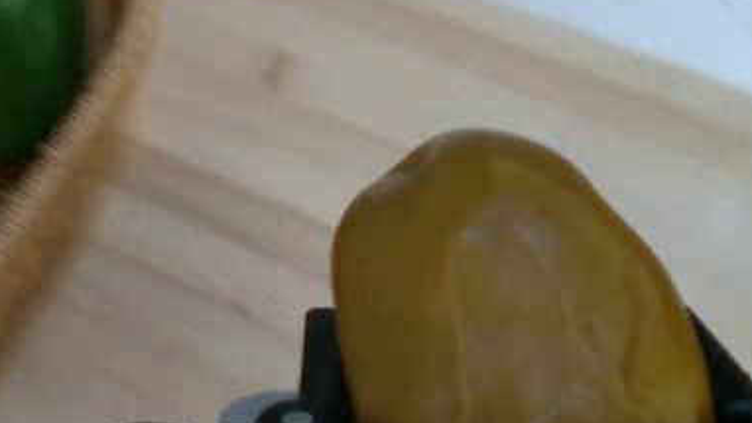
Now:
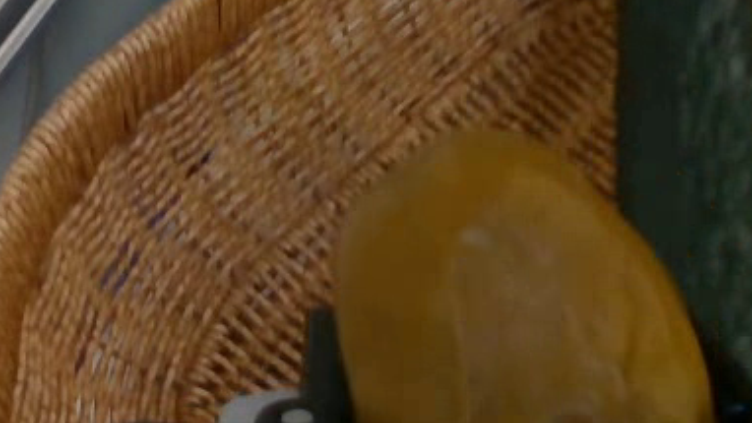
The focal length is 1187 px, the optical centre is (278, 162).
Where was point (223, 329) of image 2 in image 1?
out of view
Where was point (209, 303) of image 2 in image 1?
out of view
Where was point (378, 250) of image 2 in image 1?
moved
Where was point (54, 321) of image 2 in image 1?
out of view
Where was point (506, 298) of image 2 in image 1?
moved
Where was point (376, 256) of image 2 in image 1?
moved
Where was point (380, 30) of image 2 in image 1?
out of view
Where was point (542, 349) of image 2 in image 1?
moved
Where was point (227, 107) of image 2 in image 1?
out of view
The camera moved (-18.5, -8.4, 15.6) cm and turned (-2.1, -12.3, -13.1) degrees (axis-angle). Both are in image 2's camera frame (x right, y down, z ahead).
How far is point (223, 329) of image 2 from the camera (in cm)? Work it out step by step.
Match in image 1: out of view, so can't triangulate
Depth ~ 33.9 cm
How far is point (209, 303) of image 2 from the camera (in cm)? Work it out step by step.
Match in image 1: out of view, so can't triangulate
Depth ~ 34.1 cm
